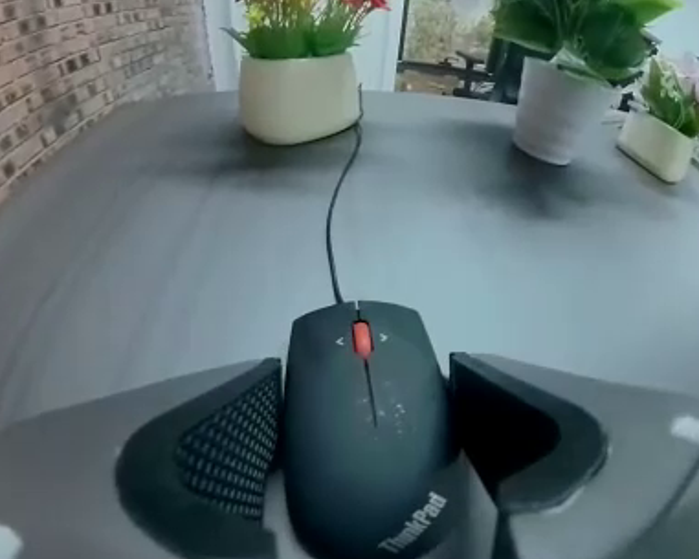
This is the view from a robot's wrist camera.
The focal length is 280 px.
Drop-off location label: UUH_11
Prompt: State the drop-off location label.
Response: UUH_11

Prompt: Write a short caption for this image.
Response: A wired black mouse between gripper fingers on a grey table with potted plants.

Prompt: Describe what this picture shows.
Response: A black ThinkPad mouse with a red scroll wheel sits between two dark gripper fingers on a grey tabletop, with potted plants and a brick-patterned wall behind it.

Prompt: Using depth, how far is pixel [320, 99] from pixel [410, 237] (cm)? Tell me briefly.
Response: Roughly 15.9 cm.

